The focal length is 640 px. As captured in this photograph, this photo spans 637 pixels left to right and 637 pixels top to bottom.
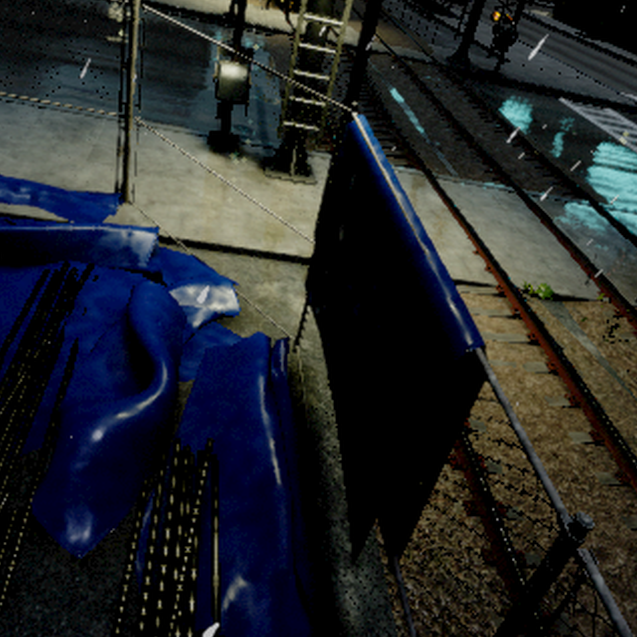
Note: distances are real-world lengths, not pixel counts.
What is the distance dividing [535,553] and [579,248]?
893cm

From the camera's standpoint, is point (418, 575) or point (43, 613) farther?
point (418, 575)

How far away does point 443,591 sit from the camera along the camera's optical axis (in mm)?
5638

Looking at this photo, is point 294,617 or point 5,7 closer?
point 294,617

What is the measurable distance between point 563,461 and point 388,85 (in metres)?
19.8

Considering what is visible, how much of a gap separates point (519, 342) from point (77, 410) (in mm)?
6495

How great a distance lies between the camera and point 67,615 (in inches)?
191

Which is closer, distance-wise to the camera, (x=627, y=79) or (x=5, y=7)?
(x=5, y=7)

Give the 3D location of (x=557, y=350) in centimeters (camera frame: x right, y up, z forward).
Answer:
(346, -48, 929)

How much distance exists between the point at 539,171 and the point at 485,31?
3136cm

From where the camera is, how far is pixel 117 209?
408 inches

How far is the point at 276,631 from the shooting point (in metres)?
4.98

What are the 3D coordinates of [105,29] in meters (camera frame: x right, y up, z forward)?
(-7.19, 9.75, 22.04)

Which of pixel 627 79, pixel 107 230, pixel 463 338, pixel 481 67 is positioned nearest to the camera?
pixel 463 338

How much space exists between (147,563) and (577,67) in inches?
1744

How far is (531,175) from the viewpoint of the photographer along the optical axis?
17.8 meters

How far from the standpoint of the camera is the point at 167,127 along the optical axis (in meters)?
14.2

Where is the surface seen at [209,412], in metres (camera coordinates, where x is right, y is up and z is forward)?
(-1.17, -1.03, 6.90)

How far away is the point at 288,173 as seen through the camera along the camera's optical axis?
1331cm

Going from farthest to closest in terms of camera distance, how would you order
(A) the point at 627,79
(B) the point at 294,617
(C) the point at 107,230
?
(A) the point at 627,79
(C) the point at 107,230
(B) the point at 294,617

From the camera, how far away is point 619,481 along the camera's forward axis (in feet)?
24.0

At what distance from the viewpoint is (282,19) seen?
99.4ft

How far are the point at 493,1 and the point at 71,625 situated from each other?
85690 millimetres
